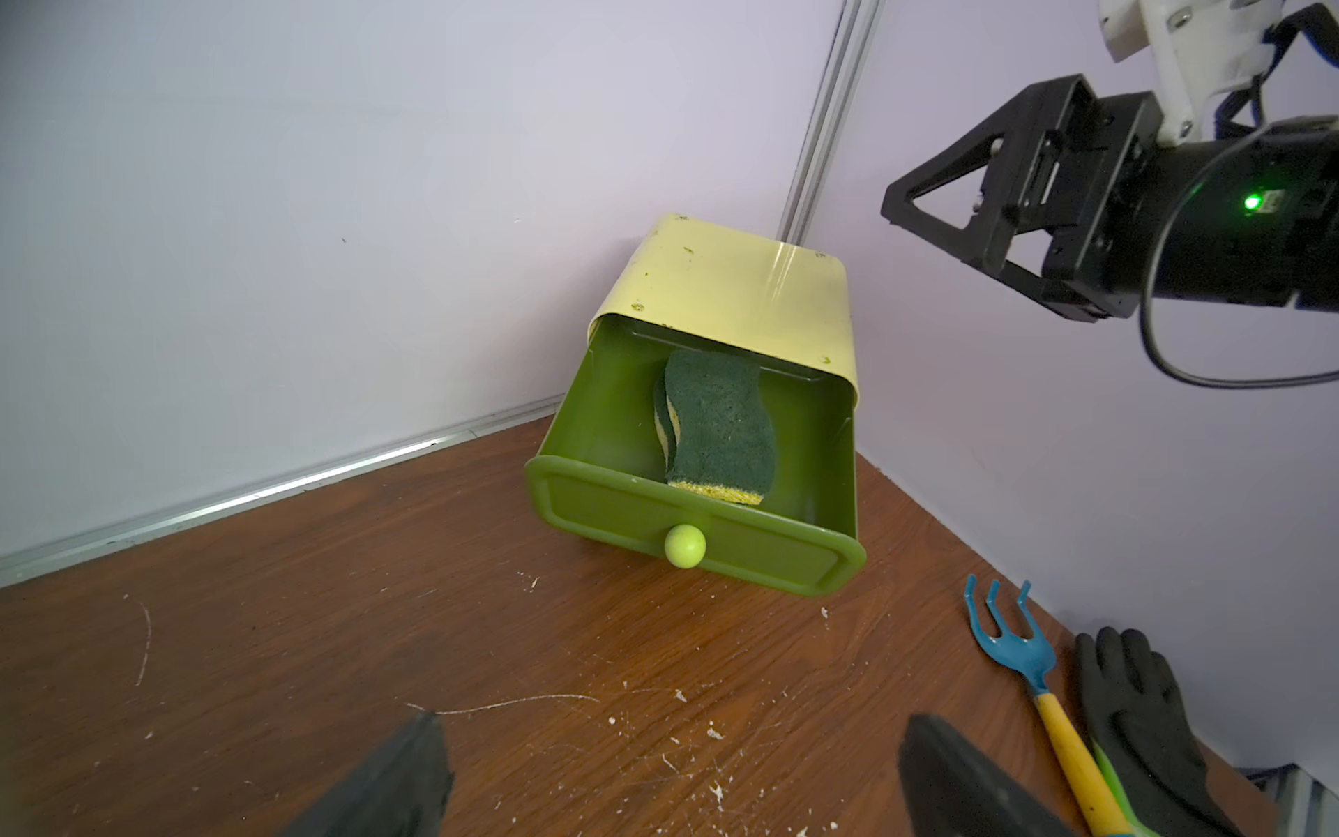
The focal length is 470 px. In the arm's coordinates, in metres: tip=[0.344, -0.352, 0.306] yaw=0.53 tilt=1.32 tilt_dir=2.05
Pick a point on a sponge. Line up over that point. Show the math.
Sponge: at (716, 420)
Going straight down, the gripper lands: below the picture
Offset right in the picture ~ 0.052 m
Offset up in the picture ~ 0.219 m
Picture right, in the arm's axes = (cos(yaw), sin(yaw)) = (cos(0.53), sin(0.53)) = (0.863, 0.506)
Picture up, in the arm's axes = (-sin(yaw), cos(yaw)) = (-0.506, 0.863)
Move = offset right * picture right + offset up * picture up = 0.052 * (0.863, 0.506) + 0.219 * (-0.506, 0.863) = (-0.066, 0.215) m
New position = tip + move = (0.344, -0.352) + (-0.066, 0.215) = (0.278, -0.137) m
Distance to move = sqrt((-0.066)**2 + 0.215**2) = 0.225 m
Already lined up (within 0.02 m)? 0.225 >= 0.02, so no
